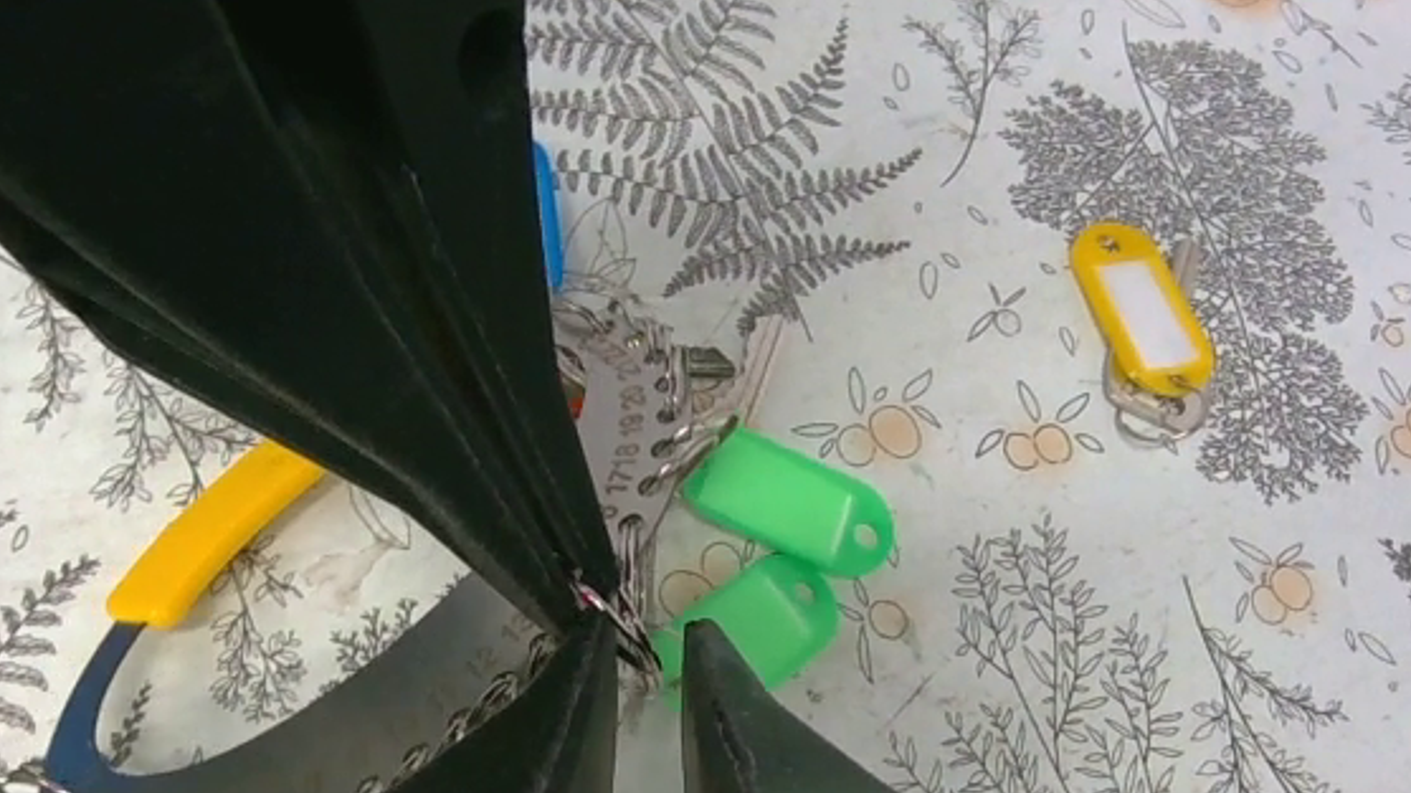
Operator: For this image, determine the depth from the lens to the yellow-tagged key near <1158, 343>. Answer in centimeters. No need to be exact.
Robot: 23 cm.
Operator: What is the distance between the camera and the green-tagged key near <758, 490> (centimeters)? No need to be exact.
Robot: 20 cm.
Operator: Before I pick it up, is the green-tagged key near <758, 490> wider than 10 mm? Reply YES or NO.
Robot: YES.
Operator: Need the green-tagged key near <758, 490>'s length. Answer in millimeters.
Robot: 42 mm.
